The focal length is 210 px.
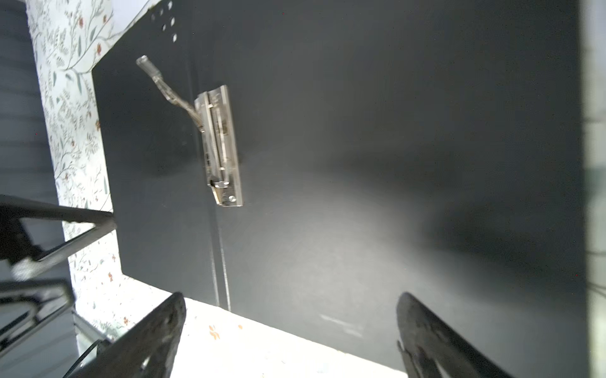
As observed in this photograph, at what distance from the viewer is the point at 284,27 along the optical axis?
155mm

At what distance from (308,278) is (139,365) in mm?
120

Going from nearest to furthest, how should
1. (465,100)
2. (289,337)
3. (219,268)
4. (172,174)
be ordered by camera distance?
(465,100) < (289,337) < (219,268) < (172,174)

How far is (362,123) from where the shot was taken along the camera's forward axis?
13.4 centimetres

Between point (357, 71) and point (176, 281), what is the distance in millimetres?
290

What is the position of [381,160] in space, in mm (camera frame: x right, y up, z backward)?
(55, 14, -131)

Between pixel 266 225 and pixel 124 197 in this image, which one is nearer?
pixel 266 225

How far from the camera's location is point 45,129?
0.51m

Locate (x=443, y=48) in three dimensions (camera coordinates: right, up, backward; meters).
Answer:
(0.079, 0.066, -0.110)

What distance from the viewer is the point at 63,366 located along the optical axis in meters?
0.53

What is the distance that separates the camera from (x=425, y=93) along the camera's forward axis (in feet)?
0.38

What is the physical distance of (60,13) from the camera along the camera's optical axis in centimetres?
37.3

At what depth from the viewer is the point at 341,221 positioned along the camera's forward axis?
0.488ft

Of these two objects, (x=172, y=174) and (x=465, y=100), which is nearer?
(x=465, y=100)

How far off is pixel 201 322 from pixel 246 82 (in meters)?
0.25

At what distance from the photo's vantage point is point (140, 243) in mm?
302

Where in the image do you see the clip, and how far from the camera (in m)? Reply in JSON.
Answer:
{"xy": [219, 147], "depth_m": 0.200}

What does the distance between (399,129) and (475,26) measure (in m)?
0.05
